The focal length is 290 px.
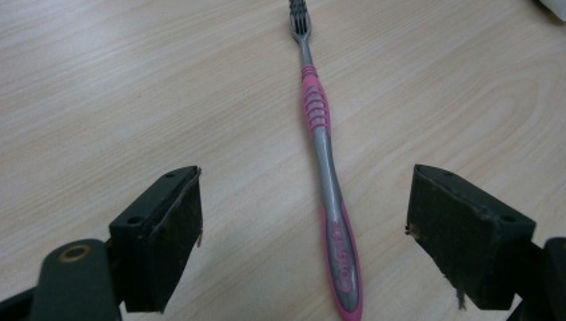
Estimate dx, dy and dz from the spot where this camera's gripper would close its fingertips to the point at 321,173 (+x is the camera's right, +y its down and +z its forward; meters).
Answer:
(0.008, -0.002, 0.022)

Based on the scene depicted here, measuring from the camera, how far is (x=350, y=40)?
0.614 ft

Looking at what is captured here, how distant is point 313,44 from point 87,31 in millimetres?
137

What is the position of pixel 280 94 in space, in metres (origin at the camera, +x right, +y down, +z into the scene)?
(-0.001, -0.037, 0.162)

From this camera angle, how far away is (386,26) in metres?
0.197

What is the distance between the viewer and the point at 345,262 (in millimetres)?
114

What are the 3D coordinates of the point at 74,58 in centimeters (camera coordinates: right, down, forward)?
(-11.8, -5.8, 16.2)

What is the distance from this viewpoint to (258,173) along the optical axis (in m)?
0.138

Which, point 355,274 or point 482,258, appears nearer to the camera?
point 482,258

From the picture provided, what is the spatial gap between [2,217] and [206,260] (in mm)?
86

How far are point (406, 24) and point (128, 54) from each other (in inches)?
7.12

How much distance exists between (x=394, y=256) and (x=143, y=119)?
13.6cm

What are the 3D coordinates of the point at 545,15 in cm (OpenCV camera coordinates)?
(19.7, -10.9, 21.7)

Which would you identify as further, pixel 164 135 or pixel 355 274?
pixel 164 135

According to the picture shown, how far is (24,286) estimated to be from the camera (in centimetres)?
10.8

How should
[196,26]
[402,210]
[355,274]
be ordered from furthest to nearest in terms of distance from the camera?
1. [196,26]
2. [402,210]
3. [355,274]

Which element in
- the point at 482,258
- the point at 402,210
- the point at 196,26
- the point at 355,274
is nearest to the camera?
the point at 482,258

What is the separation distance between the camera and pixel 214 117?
15.1 centimetres

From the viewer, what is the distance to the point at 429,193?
8.5 centimetres

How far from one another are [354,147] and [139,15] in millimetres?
158

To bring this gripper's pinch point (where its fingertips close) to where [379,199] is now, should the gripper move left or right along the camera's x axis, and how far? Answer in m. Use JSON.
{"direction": "right", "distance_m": 0.036}

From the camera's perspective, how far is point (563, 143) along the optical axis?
0.528 ft

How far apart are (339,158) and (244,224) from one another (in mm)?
57

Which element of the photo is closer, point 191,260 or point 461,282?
point 461,282

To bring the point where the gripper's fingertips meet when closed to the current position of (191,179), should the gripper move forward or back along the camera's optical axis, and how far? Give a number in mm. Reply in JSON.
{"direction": "back", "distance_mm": 25}

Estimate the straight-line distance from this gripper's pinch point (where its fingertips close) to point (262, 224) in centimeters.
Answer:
3.0

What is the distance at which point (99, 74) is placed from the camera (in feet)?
0.518
